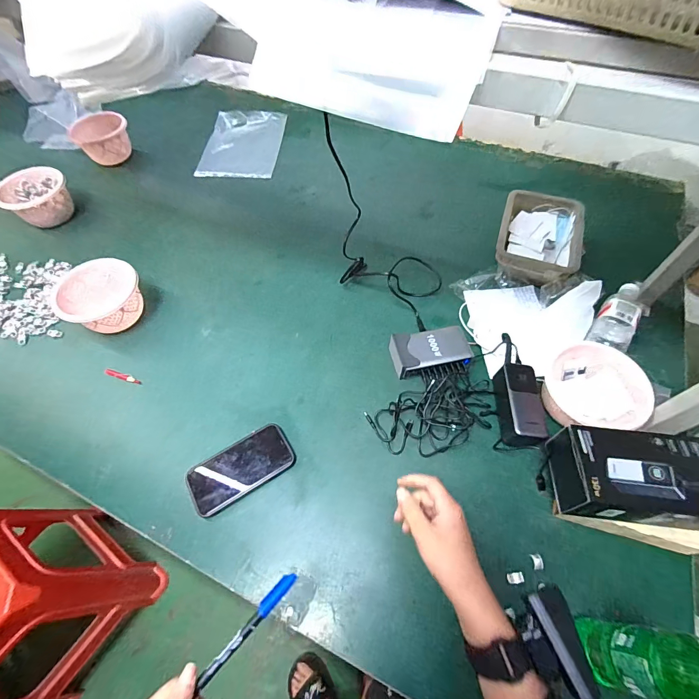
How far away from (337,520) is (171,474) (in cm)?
27.2

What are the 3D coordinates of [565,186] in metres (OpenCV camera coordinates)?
(0.515, -0.389, 0.853)

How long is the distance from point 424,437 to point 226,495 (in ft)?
1.043

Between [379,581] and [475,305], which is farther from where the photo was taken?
[475,305]

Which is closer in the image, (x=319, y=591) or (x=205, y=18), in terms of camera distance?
(x=205, y=18)

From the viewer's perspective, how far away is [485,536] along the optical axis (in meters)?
0.505

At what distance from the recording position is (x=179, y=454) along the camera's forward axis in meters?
0.584

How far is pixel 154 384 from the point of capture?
0.657 m

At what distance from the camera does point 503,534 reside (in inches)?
19.85

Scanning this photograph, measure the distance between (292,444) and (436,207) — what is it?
64.8cm

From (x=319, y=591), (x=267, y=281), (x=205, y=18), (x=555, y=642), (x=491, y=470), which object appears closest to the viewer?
(x=555, y=642)

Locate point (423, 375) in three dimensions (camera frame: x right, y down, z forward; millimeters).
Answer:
(129, 46, 623)

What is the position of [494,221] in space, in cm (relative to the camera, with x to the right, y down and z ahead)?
(32.7, -28.9, 80.7)

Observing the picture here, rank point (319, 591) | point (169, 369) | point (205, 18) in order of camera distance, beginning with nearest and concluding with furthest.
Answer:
point (205, 18) < point (319, 591) < point (169, 369)

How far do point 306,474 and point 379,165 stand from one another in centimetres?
79.7

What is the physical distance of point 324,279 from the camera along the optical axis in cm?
76.0

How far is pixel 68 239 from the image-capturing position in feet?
2.787

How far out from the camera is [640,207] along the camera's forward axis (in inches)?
31.42

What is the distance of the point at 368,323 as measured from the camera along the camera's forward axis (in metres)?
0.704

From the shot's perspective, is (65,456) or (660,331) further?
(660,331)

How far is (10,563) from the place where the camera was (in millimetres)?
720

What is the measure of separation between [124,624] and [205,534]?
2.619ft

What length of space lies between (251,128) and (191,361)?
75.2 cm
